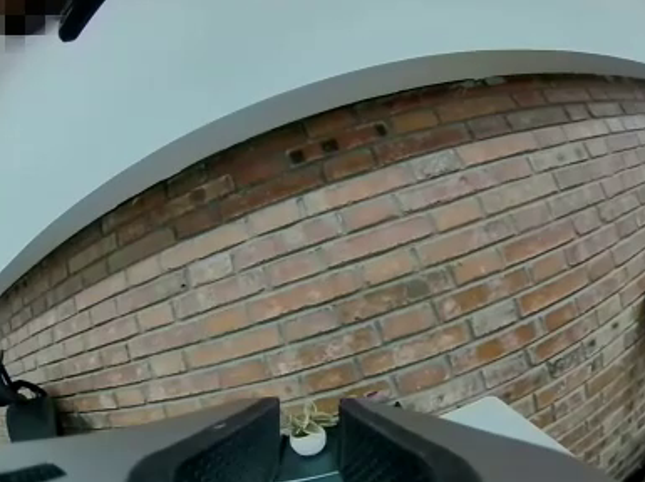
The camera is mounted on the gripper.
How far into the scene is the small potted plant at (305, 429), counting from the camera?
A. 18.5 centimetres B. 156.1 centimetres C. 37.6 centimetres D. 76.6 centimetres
C
